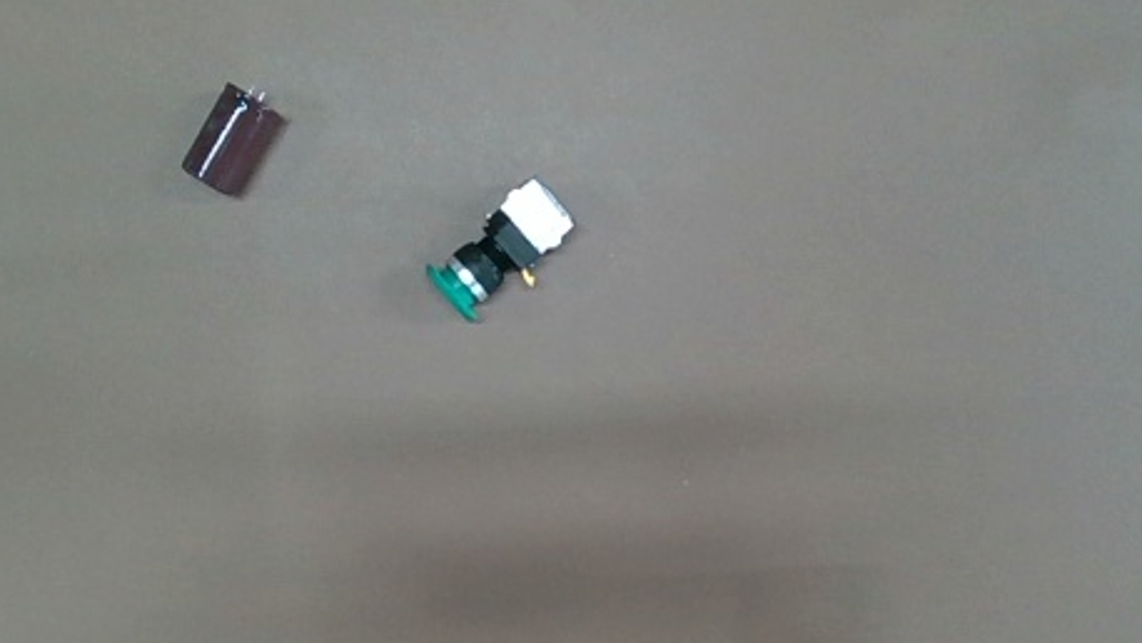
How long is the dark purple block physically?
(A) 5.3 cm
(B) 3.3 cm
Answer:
(A) 5.3 cm
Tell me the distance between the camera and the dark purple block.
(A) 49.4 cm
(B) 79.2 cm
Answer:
(A) 49.4 cm
